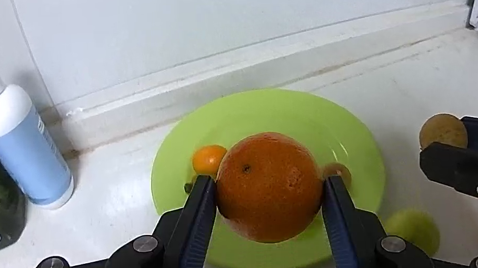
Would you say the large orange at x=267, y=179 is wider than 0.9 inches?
Yes
